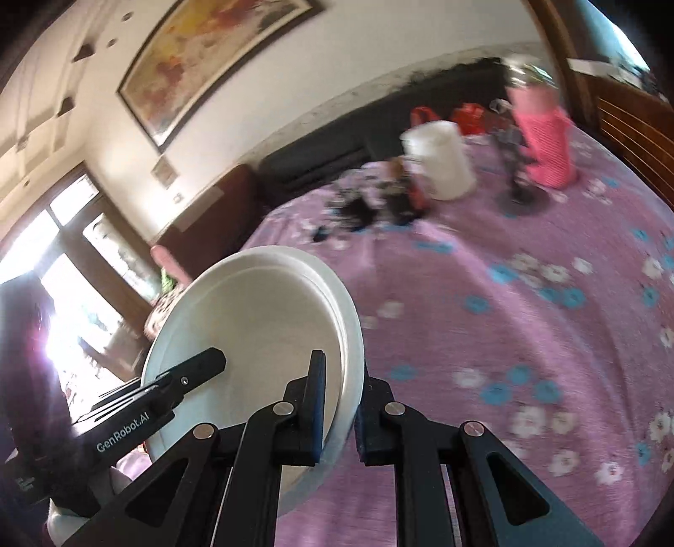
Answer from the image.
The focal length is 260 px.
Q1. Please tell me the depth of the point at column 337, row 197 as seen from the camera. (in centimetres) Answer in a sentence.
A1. Along the camera's viewing axis, the point at column 337, row 197 is 41.6 centimetres out.

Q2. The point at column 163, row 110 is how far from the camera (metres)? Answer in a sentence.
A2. The distance between the lens and the point at column 163, row 110 is 1.438 metres.

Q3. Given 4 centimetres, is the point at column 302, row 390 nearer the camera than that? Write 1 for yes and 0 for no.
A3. 0

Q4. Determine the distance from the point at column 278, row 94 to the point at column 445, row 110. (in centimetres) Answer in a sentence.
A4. The Euclidean distance from the point at column 278, row 94 to the point at column 445, row 110 measures 106.9 centimetres.

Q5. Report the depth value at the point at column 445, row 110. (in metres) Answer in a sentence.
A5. From the viewpoint of this photo, the point at column 445, row 110 is 0.965 metres away.

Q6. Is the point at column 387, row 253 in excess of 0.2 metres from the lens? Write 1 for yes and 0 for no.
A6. 1

